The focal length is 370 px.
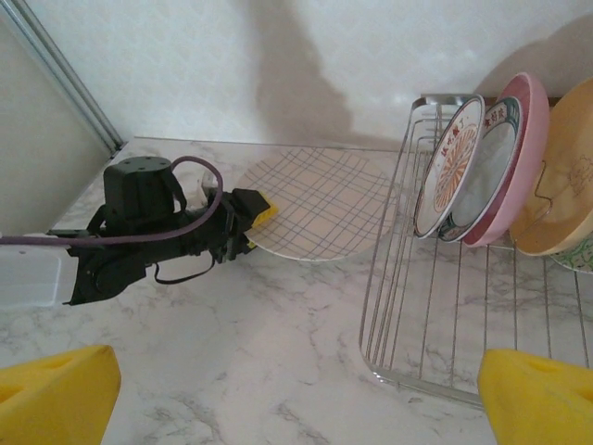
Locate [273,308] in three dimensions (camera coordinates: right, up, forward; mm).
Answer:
(-30, -110, 488)

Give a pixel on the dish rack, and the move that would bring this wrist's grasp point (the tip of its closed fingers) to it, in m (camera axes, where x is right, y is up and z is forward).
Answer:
(446, 306), offset (0.181, -0.062, 0.348)

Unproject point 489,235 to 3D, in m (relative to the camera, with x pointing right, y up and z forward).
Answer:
(0.199, -0.010, 0.373)

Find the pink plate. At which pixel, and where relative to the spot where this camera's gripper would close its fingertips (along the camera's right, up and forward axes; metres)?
(520, 157), offset (0.201, 0.098, 0.233)

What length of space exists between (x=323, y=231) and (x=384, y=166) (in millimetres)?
173

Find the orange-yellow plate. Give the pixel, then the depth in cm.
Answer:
[565,185], 38.3 cm

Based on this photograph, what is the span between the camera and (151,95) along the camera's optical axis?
0.723 meters

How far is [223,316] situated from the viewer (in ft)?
1.624

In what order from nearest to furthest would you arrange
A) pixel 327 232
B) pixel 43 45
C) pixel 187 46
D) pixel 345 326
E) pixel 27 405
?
pixel 27 405, pixel 345 326, pixel 327 232, pixel 187 46, pixel 43 45

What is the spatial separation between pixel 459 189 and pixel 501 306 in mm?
164

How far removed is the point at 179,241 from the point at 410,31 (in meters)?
0.394

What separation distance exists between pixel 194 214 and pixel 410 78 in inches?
14.04

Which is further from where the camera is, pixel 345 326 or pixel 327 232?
pixel 327 232

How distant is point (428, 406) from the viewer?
14.86 inches

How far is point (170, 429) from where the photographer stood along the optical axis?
0.416 metres

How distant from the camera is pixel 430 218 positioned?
0.454 m

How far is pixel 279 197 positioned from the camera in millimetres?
589

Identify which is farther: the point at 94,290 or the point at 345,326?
the point at 345,326

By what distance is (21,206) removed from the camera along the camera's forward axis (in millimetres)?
711

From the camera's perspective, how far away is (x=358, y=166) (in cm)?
60.7
